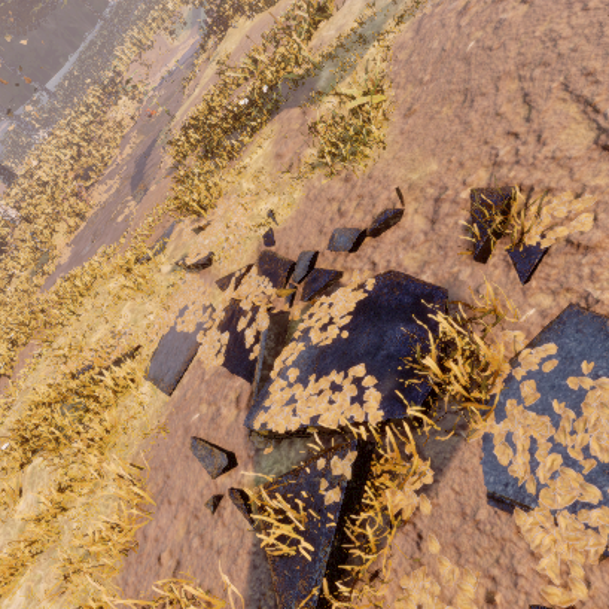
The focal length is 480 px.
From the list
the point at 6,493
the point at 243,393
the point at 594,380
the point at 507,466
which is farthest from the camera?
the point at 6,493

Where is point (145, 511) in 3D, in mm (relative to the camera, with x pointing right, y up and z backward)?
(-2060, -2701, -6786)

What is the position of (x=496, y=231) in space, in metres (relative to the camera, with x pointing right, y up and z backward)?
(2.09, 0.80, -4.93)

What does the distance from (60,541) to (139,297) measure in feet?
15.5

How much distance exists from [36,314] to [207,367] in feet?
33.0

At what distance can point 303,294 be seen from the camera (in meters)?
6.93

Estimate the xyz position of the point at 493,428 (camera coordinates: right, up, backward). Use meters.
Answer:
(1.61, -1.03, -3.97)

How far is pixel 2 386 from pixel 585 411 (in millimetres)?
15505

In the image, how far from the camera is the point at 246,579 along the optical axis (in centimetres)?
510

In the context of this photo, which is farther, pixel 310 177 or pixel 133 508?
pixel 310 177

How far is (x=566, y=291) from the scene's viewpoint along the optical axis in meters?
4.12

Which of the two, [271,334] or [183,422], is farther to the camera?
[183,422]

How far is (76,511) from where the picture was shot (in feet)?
27.3

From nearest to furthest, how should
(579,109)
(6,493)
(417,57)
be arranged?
(579,109), (417,57), (6,493)

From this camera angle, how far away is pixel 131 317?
10557mm

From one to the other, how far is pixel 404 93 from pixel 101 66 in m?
60.7

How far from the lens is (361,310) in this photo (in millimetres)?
5787

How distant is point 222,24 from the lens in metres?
22.1

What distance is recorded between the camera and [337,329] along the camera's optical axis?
5808mm

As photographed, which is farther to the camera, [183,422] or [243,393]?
[183,422]

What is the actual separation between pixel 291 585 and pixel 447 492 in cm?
167

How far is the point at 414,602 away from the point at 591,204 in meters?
3.81

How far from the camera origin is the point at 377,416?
4663mm
